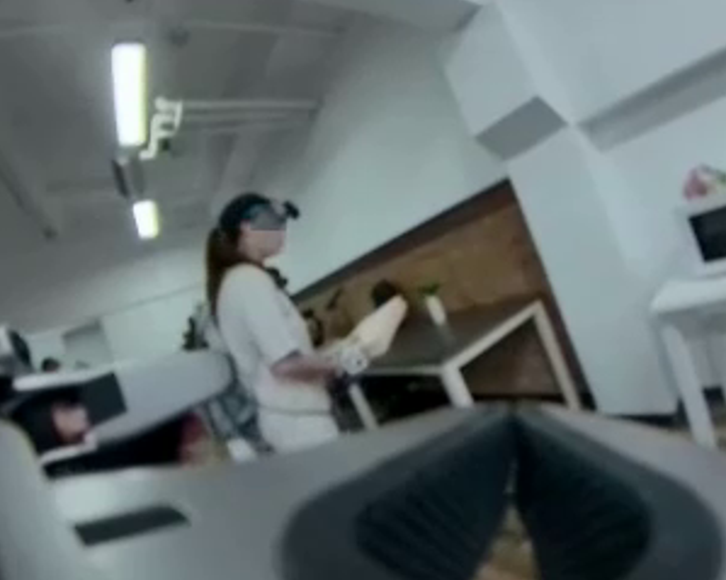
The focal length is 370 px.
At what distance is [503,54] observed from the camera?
1.243 metres

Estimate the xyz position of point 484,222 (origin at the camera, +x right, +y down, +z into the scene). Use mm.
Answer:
(713, -405, 2083)

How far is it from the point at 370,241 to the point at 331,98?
49.84 inches

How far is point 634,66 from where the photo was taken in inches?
36.41

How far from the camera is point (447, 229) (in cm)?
237.8

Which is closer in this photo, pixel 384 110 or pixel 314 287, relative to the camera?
pixel 384 110

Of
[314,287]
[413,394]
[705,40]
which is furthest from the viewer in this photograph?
[314,287]

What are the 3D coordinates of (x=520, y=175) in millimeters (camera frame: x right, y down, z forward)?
(720, -538, 1540)

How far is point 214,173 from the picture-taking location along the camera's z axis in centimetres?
487.8

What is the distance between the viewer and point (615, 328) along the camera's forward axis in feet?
4.470

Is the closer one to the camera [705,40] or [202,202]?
[705,40]

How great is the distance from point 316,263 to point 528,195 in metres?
2.812

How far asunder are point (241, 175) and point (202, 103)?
7.631 feet

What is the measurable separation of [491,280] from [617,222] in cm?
100.0

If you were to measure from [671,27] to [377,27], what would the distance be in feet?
6.564

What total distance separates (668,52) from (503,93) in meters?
0.703

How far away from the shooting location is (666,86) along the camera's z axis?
3.053 ft

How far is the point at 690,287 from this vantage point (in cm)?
79.8

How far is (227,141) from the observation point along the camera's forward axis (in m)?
4.164

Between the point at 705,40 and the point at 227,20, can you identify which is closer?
the point at 705,40

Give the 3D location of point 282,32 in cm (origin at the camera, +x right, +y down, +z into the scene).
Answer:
(-76.4, -191.6, 254.2)

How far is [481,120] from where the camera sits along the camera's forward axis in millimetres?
1451

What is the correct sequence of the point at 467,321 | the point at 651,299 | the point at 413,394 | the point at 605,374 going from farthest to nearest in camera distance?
1. the point at 413,394
2. the point at 467,321
3. the point at 605,374
4. the point at 651,299
